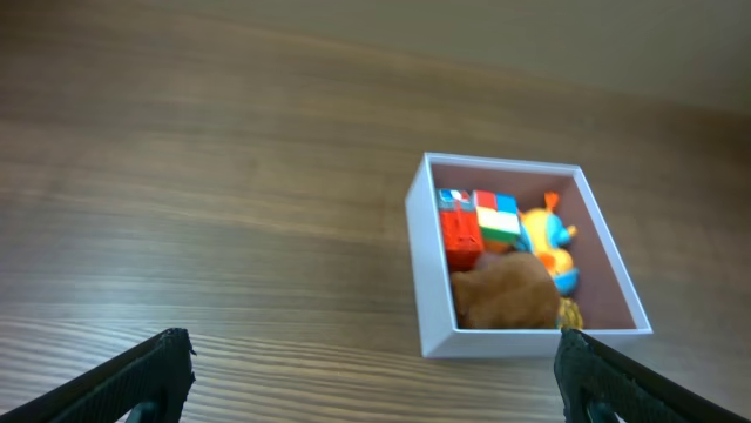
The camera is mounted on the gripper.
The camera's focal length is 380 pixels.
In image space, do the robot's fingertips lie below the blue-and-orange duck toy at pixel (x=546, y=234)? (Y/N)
Y.
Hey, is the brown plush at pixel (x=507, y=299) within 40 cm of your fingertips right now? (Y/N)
Y
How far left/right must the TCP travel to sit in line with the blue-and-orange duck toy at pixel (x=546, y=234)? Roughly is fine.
Something like 19 cm right.
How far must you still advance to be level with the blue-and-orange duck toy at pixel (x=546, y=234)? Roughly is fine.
31 cm more.
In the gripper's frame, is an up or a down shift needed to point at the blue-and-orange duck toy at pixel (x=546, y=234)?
Go down.
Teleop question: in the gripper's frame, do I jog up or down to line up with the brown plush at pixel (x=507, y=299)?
Move the gripper down.
